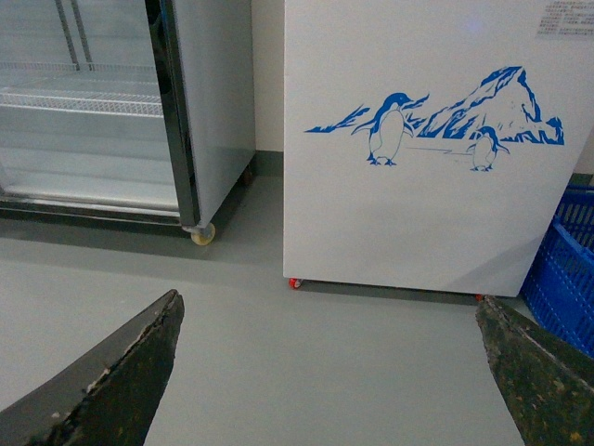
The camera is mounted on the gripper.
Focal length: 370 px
- How far off is the spot at pixel (583,266) from the spot at pixel (339,148) (inches)? No need to be exact.
- roughly 18 inches
- Tell me the distance between the spot at pixel (141,377) and the spot at pixel (195,127). I need it in inches. No need to be exact.
- roughly 28 inches
- Between the spot at pixel (141,377) and the spot at pixel (583,266), what's closest to the camera?
- the spot at pixel (141,377)
- Which is further off, the spot at pixel (195,127) or the spot at pixel (487,156)?
- the spot at pixel (195,127)
- I need the actual distance from the spot at pixel (487,156) to the spot at pixel (364,105), not the on-screen one. I need it in inches. No need to be exact.
- roughly 9 inches
- Estimate the distance between the camera and the spot at pixel (497,92). I need it in inches. No need to be exact.
- roughly 22 inches
- What is the depth value of the spot at pixel (339,148) (inches)? No need to be exact.
- roughly 25 inches
- Depth of the spot at pixel (364,105) from the viewer (inches)? No need to be exact.
- roughly 24 inches
